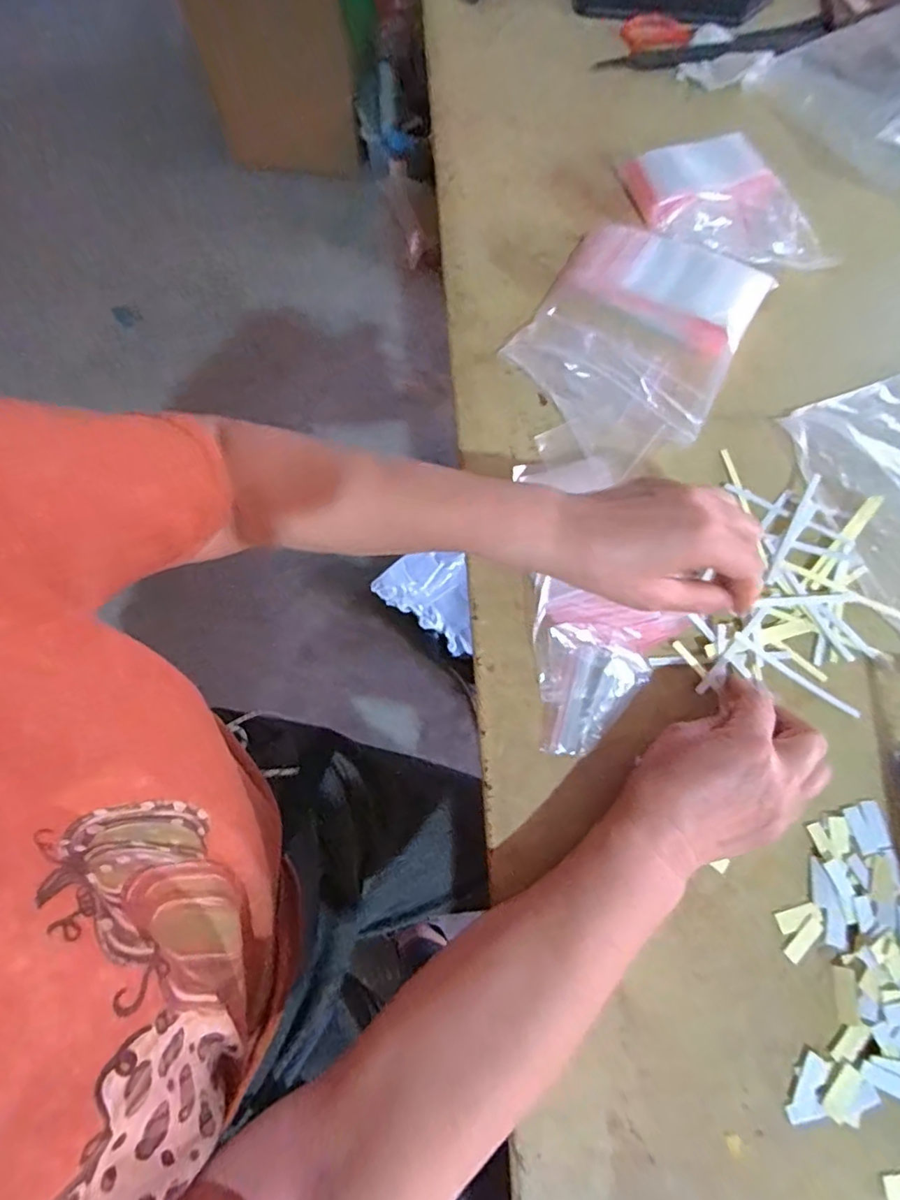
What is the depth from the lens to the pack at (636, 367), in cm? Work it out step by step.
Edge pixels: (662, 235), (547, 460)
Real span parallel to the image plane ≈ 20.8 cm
Apparent span = √((662 - 547)² + (460 - 235)²) = 253 px
Focal length ≈ 560 px
Depth = focal length × real span / apparent span = 560 × 20.8 / 253 = 46.0 cm
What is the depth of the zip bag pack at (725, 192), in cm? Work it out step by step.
Edge pixels: (618, 169), (832, 265)
Real span parallel to the image plane ≈ 21.7 cm
Apparent span = √((832 - 618)² + (265 - 169)²) = 235 px
Depth = focal length × real span / apparent span = 560 × 21.7 / 235 = 51.7 cm
